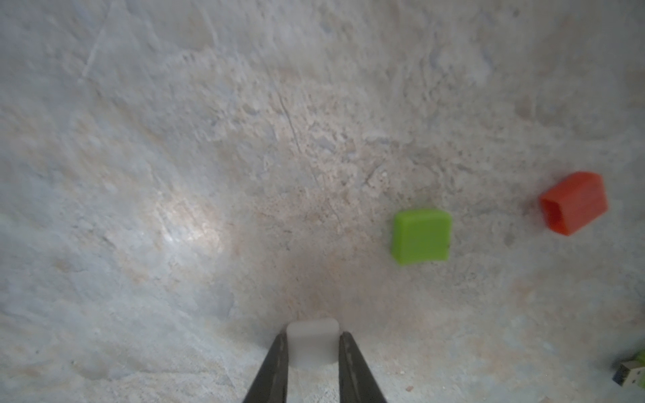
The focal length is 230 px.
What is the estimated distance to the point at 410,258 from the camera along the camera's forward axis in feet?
0.260

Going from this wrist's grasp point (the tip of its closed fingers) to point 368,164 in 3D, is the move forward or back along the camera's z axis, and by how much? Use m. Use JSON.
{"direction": "back", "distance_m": 0.018}

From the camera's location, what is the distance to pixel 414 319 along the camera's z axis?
0.100 metres

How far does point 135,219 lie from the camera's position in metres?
0.074

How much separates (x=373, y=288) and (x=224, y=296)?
5.9cm

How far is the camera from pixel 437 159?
7.9 centimetres

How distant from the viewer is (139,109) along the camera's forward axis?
6.5cm

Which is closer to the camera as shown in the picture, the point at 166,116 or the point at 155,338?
the point at 166,116

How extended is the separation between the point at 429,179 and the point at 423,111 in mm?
22

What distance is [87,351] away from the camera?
3.44 inches

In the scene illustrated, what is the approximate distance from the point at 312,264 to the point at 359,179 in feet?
0.111

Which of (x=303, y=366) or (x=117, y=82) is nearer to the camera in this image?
(x=117, y=82)

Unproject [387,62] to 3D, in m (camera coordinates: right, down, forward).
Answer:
(0.022, -0.042, 0.068)

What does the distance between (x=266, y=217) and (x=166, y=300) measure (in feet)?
0.158

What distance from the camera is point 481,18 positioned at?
0.220 feet

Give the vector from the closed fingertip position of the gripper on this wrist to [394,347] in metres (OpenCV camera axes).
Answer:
(0.037, 0.007, 0.009)

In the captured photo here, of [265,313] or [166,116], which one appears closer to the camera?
[166,116]

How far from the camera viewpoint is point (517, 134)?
3.12 inches

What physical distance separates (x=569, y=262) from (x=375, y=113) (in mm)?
109

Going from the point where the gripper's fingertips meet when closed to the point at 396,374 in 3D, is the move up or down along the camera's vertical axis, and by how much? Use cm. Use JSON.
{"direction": "down", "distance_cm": 2.2}

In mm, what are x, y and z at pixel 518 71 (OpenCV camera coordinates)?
(66, -43, 73)

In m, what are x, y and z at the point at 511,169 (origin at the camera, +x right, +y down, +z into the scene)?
(0.073, -0.015, 0.083)

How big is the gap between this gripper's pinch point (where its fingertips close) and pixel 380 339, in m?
0.030

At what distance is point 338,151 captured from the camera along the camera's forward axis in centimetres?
7.5

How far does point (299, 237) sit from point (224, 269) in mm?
30
